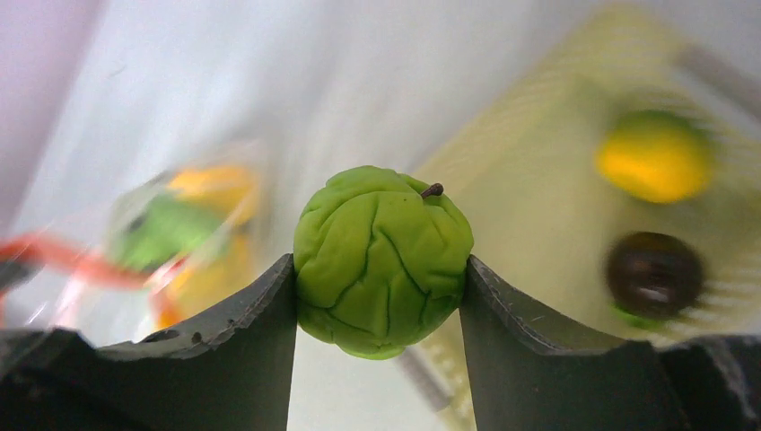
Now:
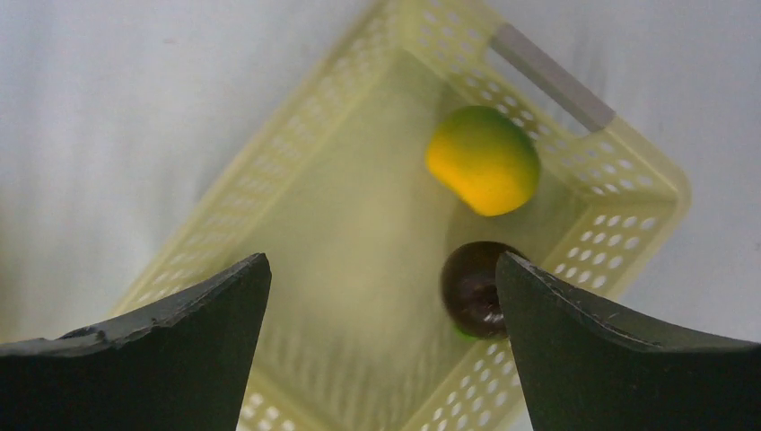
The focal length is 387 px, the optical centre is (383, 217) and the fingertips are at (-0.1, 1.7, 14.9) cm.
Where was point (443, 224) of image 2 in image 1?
[611, 212]
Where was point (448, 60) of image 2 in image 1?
[628, 81]
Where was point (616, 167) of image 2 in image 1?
out of view
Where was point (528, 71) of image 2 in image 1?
[719, 87]
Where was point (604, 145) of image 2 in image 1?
out of view
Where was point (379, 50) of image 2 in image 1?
[564, 78]
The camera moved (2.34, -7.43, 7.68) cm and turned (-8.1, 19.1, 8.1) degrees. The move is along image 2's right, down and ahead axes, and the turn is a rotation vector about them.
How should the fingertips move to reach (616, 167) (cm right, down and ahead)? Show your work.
In image 1: out of view, so can't triangulate
Estimated depth ≈ 23.3 cm
Right of the camera = (x - centre x) * depth / focal length = (616 - 383) * 23.3 / 387 = 14.0 cm
Down from the camera = (y - centre y) * depth / focal length = (167 - 217) * 23.3 / 387 = -3.0 cm
From the fingertips = (right, down, depth) - fingertips = (14.0, -3.0, 23.3) - (-0.1, 1.7, 14.9) = (14.1, -4.7, 8.4) cm
Between the fingers? no
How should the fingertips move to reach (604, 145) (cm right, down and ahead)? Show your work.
In image 1: out of view, so can't triangulate
Estimated depth ≈ 22.3 cm
Right of the camera = (x - centre x) * depth / focal length = (604 - 383) * 22.3 / 387 = 12.7 cm
Down from the camera = (y - centre y) * depth / focal length = (145 - 217) * 22.3 / 387 = -4.1 cm
From the fingertips = (right, down, depth) - fingertips = (12.7, -4.1, 22.3) - (-0.1, 1.7, 14.9) = (12.8, -5.8, 7.4) cm
Between the fingers? no
